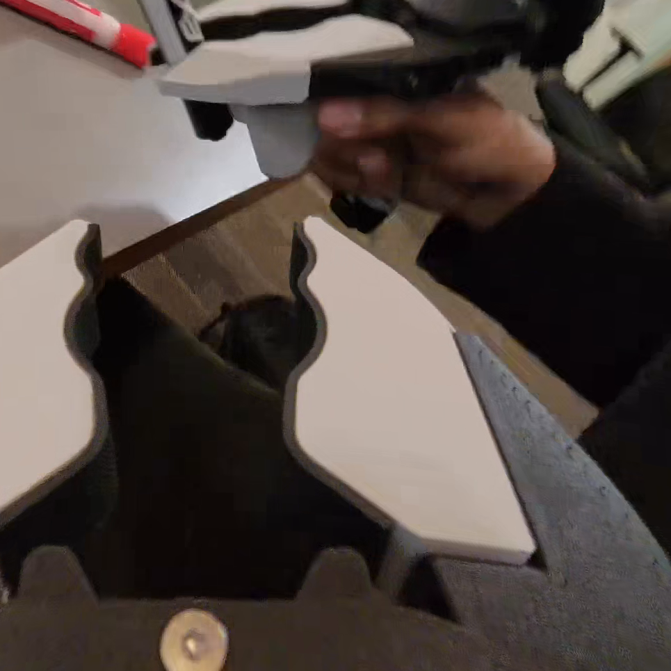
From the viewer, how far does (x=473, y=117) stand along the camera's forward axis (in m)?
0.25

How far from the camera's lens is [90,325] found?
9.6cm

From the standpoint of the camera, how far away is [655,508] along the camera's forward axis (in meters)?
0.22

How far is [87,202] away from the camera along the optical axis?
0.22 meters

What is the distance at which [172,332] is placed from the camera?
31.0cm

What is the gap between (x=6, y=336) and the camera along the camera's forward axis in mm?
81

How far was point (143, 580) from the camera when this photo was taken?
0.701ft

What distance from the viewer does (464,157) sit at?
0.26 meters

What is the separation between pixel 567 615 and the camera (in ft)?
0.22
